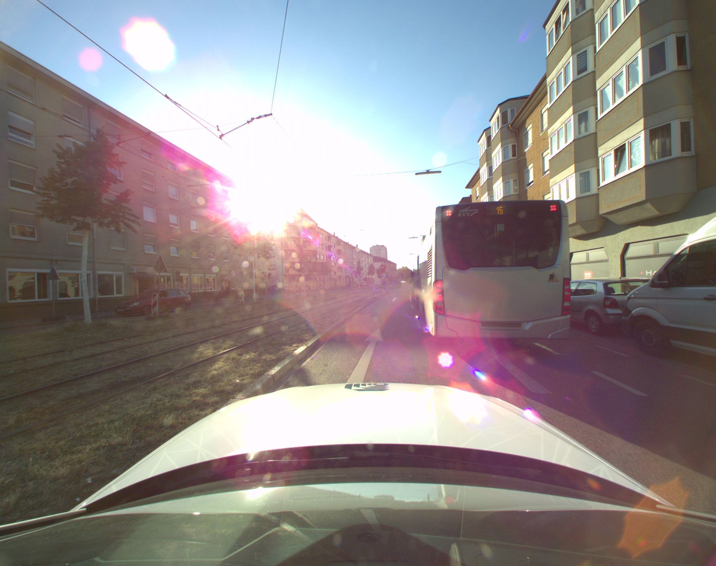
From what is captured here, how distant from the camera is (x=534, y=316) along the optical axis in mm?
4998

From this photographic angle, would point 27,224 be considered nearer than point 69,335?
No

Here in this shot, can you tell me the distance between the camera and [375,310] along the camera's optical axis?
47.8ft

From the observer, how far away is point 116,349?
6691 mm

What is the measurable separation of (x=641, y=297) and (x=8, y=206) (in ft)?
89.0

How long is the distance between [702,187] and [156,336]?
58.0 ft

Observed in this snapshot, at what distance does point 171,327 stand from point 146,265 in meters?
16.8

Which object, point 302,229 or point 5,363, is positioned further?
point 302,229

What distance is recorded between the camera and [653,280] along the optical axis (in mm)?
4820

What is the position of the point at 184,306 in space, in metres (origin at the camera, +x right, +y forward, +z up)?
(-12.83, 19.30, -1.81)

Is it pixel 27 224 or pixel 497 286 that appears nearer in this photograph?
pixel 497 286

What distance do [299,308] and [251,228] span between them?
24.9ft

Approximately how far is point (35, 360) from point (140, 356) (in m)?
2.24

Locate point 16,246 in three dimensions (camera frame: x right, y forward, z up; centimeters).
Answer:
(-1939, 1501, 195)

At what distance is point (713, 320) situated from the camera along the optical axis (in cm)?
404

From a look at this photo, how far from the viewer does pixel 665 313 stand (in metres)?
4.81

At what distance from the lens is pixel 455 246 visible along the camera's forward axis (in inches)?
207

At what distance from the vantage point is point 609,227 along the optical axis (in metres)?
12.2

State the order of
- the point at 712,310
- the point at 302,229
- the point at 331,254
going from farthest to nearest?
the point at 331,254 → the point at 302,229 → the point at 712,310

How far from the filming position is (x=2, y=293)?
47.5 feet

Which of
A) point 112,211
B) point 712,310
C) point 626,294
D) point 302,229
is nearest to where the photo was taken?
point 712,310

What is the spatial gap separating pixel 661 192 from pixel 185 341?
15689mm

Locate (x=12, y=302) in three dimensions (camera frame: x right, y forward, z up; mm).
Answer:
(-19455, 14852, -1152)
